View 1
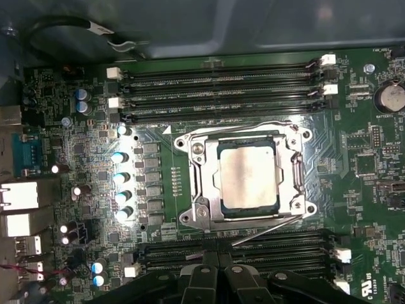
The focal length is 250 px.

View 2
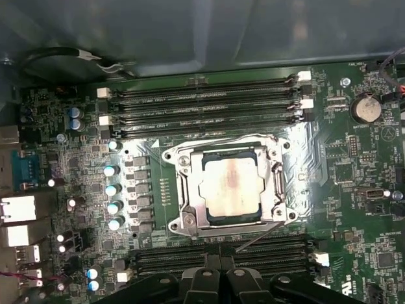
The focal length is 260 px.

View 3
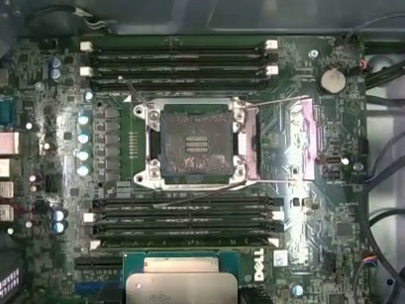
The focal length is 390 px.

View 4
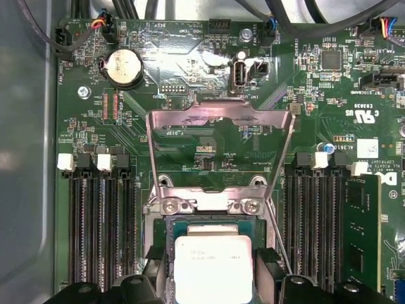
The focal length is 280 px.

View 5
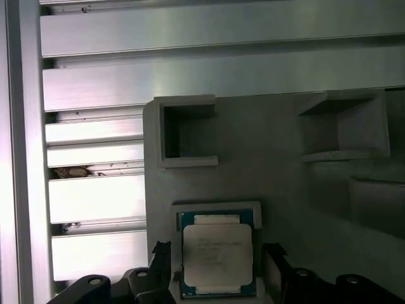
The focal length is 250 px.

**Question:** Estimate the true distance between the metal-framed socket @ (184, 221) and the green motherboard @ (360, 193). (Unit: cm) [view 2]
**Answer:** Approx. 14.3 cm

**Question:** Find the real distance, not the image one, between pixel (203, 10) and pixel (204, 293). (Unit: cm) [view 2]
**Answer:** Approx. 12.3 cm

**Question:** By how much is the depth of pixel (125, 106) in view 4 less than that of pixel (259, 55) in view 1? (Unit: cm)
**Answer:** 2.7 cm

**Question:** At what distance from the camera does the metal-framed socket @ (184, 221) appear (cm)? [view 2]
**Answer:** Approx. 20.0 cm

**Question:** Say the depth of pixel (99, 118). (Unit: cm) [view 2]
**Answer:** Approx. 20.5 cm

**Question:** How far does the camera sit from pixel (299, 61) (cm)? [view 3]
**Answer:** Approx. 33.9 cm

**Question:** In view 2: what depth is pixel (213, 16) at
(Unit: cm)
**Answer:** Approx. 12.9 cm

